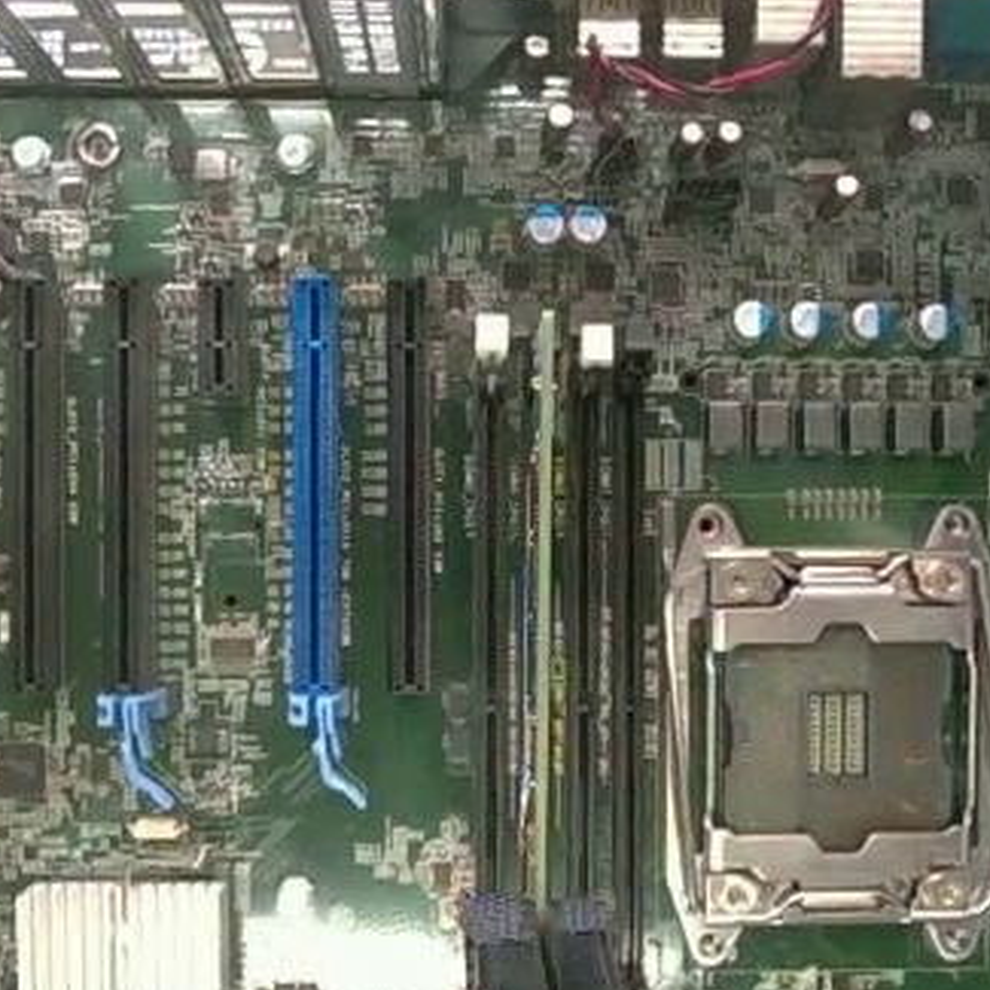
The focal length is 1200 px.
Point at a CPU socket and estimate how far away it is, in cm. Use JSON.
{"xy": [839, 796], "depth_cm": 26.9}
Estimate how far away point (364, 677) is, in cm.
27.0
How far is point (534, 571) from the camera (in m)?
0.27
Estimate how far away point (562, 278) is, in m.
0.27
